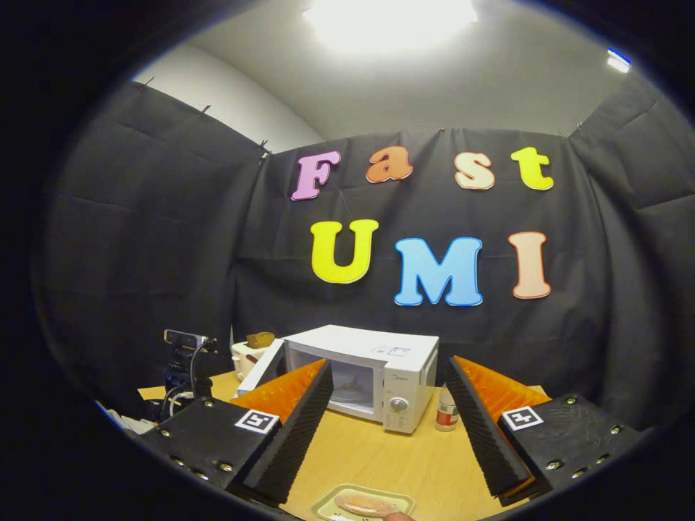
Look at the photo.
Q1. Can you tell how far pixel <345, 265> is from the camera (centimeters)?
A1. Approximately 101.7 cm.

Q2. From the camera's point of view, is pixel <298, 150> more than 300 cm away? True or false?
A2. False

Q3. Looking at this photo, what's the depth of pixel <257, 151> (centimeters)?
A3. Looks like 142.2 cm.

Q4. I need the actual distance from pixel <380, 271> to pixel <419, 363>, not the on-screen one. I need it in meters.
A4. It's about 0.547 m.

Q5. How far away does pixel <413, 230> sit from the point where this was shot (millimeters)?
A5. It's about 916 mm away.

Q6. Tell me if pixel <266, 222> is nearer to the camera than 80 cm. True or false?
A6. False

